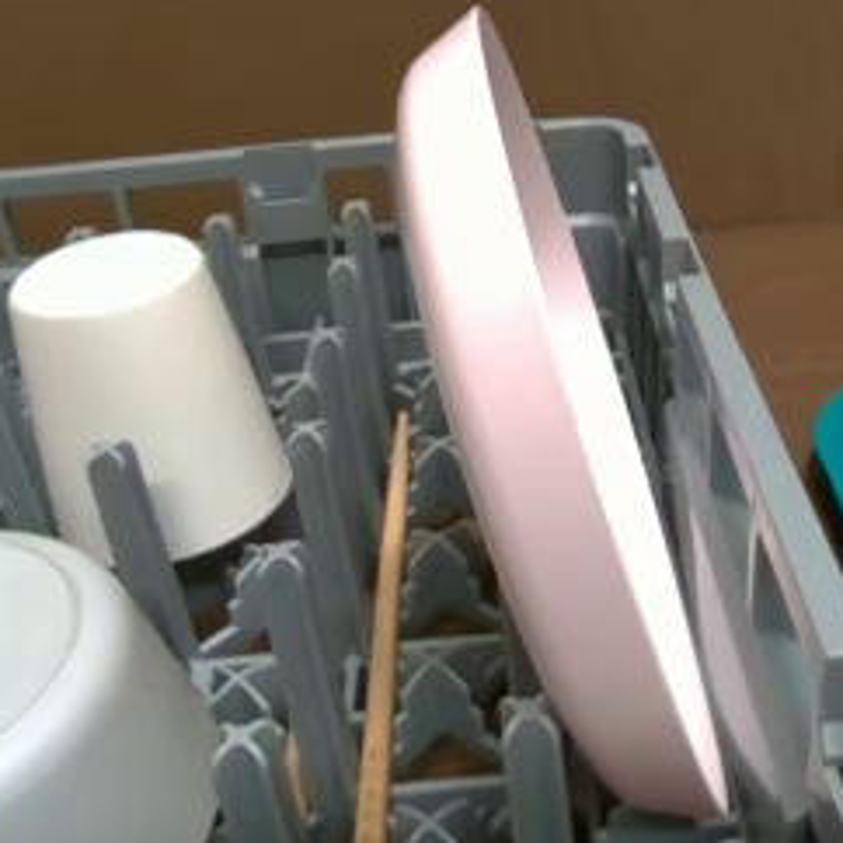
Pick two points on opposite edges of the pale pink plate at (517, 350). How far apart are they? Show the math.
Real size ≈ 14.3 cm
Edges: (428, 54), (659, 810)
Size in pixels = √((659 − 428)² + (810 − 54)²) = 791 px
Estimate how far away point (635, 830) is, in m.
0.263
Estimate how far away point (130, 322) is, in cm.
31.0
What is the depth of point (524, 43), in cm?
55.7
